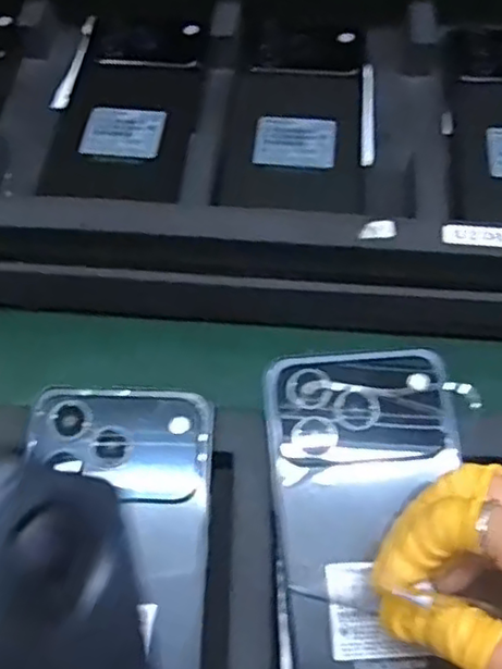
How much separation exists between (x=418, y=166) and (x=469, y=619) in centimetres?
24.6

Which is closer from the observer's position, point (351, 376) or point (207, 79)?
point (351, 376)

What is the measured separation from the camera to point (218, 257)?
386 mm

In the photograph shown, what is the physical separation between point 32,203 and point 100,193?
0.035 meters

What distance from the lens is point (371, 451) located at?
0.287 meters

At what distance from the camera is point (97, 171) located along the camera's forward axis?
383mm

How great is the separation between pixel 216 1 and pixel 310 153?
12.7 centimetres

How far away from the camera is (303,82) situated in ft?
1.390

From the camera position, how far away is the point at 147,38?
437mm

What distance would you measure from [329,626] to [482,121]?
28.8 centimetres

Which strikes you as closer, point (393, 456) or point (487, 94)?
point (393, 456)

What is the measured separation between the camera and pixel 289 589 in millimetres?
271

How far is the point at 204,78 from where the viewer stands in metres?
0.423

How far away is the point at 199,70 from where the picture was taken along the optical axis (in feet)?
1.396

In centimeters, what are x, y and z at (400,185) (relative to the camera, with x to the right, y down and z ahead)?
(7.8, -7.8, 38.6)

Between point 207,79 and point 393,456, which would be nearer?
point 393,456

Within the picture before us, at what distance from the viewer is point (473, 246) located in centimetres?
33.9

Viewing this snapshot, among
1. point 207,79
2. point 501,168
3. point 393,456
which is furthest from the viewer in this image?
point 207,79

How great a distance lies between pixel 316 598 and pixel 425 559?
51mm

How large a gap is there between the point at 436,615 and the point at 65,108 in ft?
1.096

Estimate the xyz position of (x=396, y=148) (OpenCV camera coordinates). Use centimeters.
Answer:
(8.0, -10.1, 40.2)

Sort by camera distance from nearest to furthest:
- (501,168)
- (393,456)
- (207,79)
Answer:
(393,456), (501,168), (207,79)

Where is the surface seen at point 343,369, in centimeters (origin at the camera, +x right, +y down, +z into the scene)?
(3.8, 1.5, 29.8)
